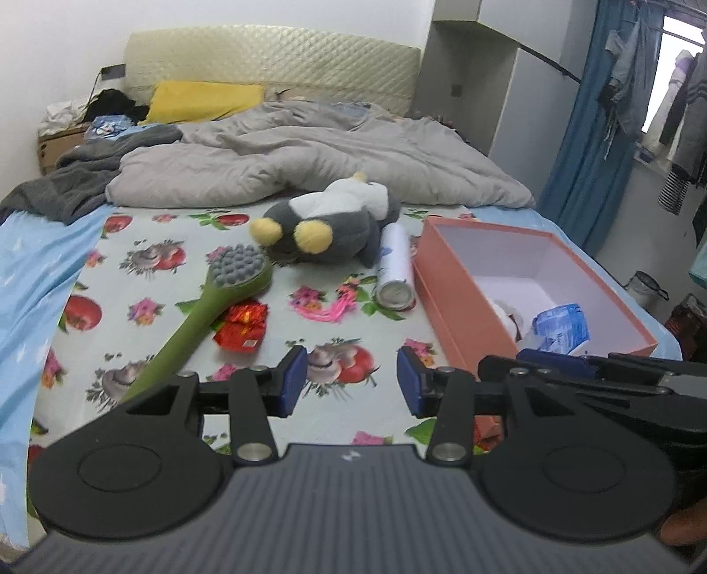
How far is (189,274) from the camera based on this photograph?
0.507 meters

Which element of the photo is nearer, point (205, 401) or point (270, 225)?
point (205, 401)

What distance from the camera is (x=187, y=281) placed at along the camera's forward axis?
493 mm

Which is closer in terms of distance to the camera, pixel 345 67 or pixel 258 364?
pixel 258 364

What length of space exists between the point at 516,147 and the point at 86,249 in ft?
7.917

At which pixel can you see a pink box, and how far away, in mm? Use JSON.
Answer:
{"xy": [445, 283], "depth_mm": 475}

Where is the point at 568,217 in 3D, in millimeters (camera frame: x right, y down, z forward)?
(1695, -458, 2150)

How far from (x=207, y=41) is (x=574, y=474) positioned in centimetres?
214.3

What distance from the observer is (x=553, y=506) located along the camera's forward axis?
0.038 meters

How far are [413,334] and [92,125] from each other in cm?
180.8

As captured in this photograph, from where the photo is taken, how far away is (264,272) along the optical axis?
49.6cm

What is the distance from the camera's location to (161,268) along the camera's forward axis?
502 mm

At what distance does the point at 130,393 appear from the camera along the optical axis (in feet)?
0.942

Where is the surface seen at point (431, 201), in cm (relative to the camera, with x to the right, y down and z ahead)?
(22.0, -20.9, 88.6)

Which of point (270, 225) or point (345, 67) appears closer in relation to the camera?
point (270, 225)

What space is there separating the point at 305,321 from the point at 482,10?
1.933m

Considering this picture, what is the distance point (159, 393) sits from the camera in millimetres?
78

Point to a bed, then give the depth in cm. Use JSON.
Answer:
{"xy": [133, 273], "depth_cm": 47.4}

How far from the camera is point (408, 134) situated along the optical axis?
1250mm

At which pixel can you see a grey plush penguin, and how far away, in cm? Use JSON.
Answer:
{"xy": [327, 224], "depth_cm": 50.4}
